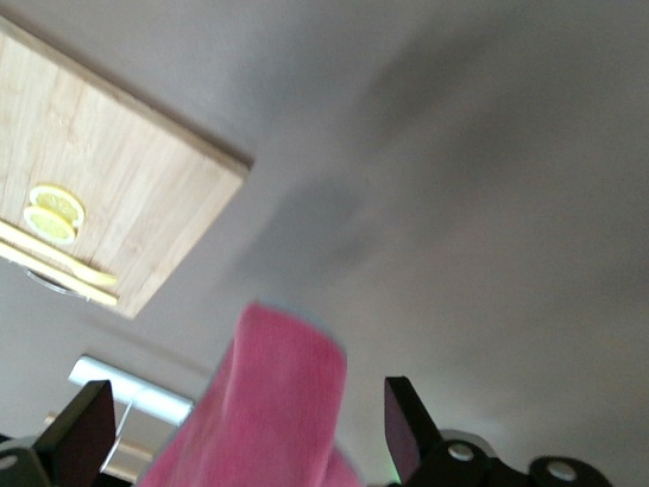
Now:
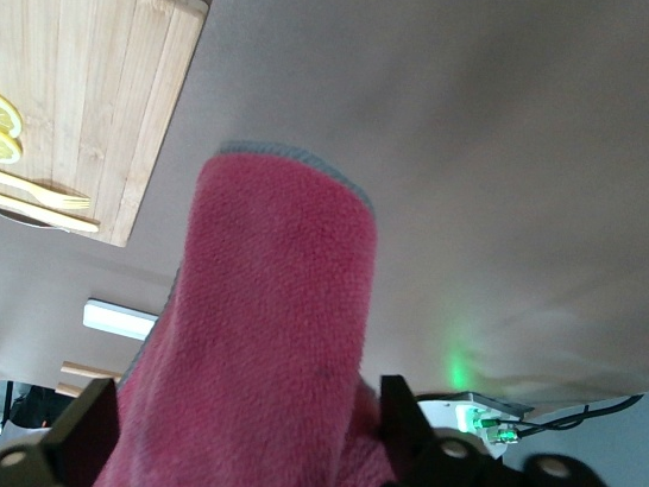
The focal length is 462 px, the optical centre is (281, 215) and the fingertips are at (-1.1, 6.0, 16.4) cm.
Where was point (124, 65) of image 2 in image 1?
[178, 197]
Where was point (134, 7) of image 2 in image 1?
[198, 166]
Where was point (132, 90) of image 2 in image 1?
[179, 212]
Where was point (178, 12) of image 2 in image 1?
[228, 173]
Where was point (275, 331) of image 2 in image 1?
[287, 425]
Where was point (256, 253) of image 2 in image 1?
[277, 376]
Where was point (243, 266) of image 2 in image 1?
[269, 383]
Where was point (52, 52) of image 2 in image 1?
[128, 180]
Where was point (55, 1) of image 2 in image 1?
[142, 152]
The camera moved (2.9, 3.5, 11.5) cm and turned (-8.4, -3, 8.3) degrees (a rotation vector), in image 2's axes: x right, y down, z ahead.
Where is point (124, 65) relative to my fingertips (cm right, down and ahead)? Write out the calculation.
In image 1: (178, 197)
Lens distortion: small
With the camera's turn undone = (178, 197) rotated by (8.4, 3, -8.3) degrees = (195, 143)
Shift in y = 143 - 65 = 78 px
Pixels from centre = 143 - 215 = -72 px
Depth = (focal length * move down - pixels from centre * move ahead) / shift = (462 * 3.5 - (-72) * 11.5) / 78 = (1617 - (-828)) / 78 = 2445 / 78 = 31.3 cm
Right of the camera: about -10.8 cm
Down from the camera: about -10.3 cm
Offset = (right, down, depth) - fingertips = (-10.8, -10.3, 31.3) - (-1.1, 6.0, 16.4) = (-9.7, -16.3, 14.9) cm
Between the fingers? no
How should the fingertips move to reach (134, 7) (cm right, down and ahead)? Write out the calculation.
In image 1: (198, 166)
Lens distortion: small
With the camera's turn undone = (198, 166) rotated by (8.4, 3, -8.3) degrees = (210, 108)
Shift in y = 108 - 7 = 101 px
Pixels from centre = 108 - 215 = -107 px
Depth = (focal length * move down - pixels from centre * move ahead) / shift = (462 * 3.5 - (-107) * 11.5) / 101 = (1617 - (-1230.5)) / 101 = 2847.5 / 101 = 28.2 cm
Right of the camera = (x - centre x) * depth / focal length = (134 - 281) * 28.2 / 462 = -9.0 cm
Down from the camera = (y - centre y) * depth / focal length = (7 - 215) * 28.2 / 462 = -12.7 cm
Offset = (right, down, depth) - fingertips = (-9.0, -12.7, 28.2) - (-1.1, 6.0, 16.4) = (-7.9, -18.7, 11.8) cm
Between the fingers? no
